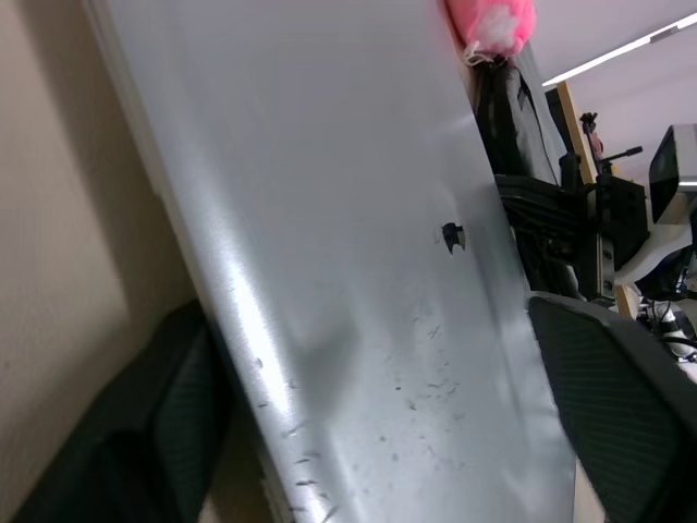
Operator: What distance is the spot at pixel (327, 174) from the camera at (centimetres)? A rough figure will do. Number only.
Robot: 11
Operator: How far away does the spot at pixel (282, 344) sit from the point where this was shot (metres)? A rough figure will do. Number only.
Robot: 0.08
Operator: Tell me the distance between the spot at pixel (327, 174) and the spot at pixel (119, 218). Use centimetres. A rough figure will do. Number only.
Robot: 5
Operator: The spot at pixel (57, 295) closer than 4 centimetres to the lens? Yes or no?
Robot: No
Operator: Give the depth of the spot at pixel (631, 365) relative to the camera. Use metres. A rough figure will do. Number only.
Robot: 0.07
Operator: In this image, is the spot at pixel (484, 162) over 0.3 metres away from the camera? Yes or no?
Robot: No
